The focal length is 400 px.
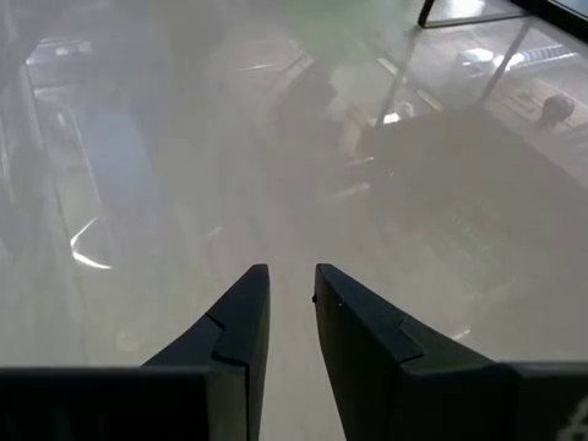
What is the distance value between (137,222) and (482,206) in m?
0.217

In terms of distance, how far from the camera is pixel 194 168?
24.7cm

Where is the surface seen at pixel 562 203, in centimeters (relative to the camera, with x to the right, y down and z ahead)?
(18.5, -1.1, 28.7)

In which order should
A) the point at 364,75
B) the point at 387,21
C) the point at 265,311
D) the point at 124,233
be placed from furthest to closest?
1. the point at 387,21
2. the point at 364,75
3. the point at 124,233
4. the point at 265,311

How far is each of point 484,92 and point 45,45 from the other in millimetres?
379

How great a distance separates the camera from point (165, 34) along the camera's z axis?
1.144ft

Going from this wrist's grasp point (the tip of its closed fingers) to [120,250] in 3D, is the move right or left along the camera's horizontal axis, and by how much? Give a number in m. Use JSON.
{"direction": "left", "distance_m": 0.093}

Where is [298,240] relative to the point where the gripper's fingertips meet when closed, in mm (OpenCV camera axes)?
(-1, -7, 116)

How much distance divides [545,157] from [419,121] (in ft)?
0.326

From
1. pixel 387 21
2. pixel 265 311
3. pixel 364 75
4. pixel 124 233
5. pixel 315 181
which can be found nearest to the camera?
pixel 265 311

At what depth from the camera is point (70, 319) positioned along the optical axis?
0.173 meters

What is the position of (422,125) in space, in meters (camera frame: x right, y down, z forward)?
(0.100, -0.075, 0.321)

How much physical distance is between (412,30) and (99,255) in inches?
15.64

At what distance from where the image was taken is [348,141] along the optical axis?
0.291 meters

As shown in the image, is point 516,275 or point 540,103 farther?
point 540,103

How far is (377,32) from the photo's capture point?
0.419 metres

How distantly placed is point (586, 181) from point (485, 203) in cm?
9.7

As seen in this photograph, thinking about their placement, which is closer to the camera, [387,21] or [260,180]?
[260,180]

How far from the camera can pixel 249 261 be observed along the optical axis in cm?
21.1

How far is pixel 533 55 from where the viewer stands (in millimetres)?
441

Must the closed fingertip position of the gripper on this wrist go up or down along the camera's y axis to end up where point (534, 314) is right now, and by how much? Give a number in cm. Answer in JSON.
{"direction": "down", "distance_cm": 3.2}

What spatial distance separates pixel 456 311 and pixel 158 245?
0.160 meters

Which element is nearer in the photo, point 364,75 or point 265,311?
point 265,311

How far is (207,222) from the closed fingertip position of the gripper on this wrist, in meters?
0.125

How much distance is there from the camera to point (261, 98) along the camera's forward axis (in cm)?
30.8

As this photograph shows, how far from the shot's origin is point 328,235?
23.2cm

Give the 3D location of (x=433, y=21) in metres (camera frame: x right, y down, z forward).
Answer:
(0.155, -0.224, 0.458)
